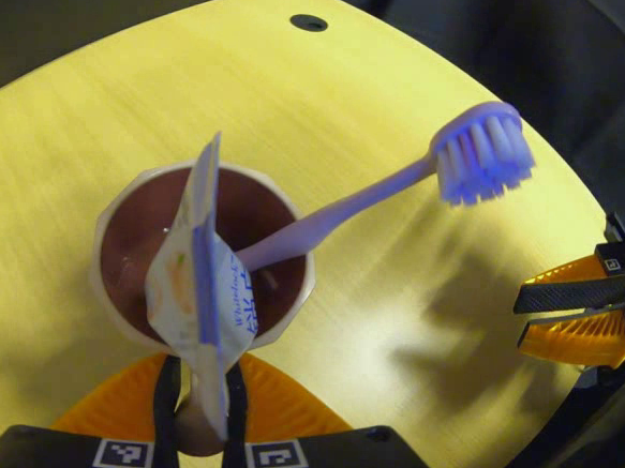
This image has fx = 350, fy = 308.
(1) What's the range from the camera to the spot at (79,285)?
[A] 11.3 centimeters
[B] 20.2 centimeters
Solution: [B]
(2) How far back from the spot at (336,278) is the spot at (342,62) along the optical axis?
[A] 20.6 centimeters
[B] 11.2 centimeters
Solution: [B]
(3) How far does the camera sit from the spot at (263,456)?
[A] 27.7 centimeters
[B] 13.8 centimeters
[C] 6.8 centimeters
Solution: [C]
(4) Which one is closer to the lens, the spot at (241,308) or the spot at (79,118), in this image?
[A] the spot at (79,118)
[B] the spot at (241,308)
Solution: [B]
